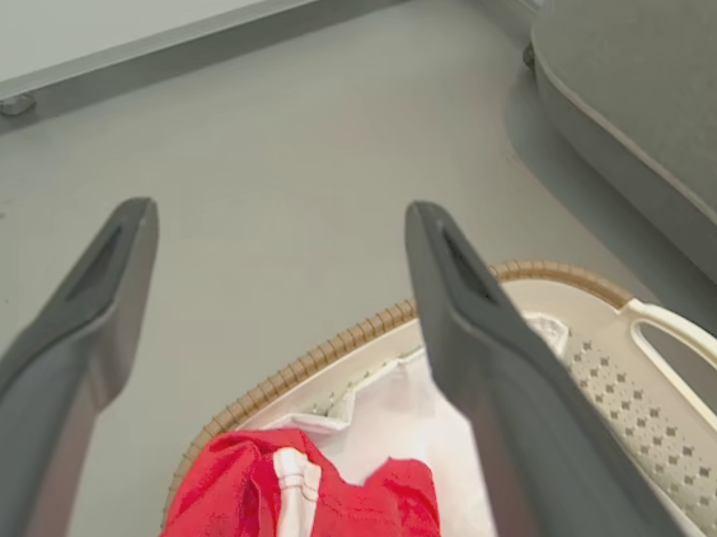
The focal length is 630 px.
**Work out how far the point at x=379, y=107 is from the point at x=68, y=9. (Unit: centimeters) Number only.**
32.9

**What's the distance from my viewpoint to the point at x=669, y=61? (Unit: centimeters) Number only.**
43.7

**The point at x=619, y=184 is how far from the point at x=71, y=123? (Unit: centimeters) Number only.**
52.9

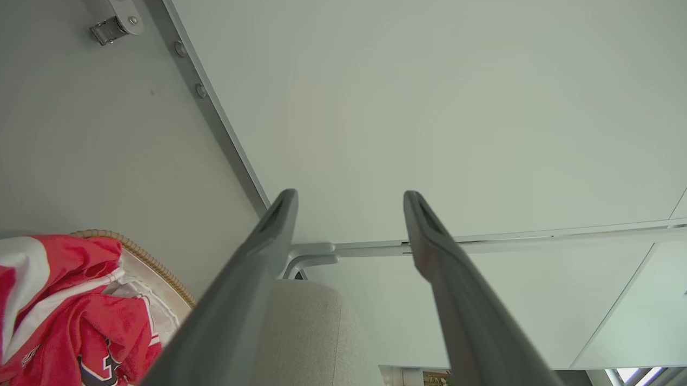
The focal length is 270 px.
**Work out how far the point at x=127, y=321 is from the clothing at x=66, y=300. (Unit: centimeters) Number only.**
7.9

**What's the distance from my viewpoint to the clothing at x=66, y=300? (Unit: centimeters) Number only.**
26.3

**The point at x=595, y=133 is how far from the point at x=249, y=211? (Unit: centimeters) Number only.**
93.3

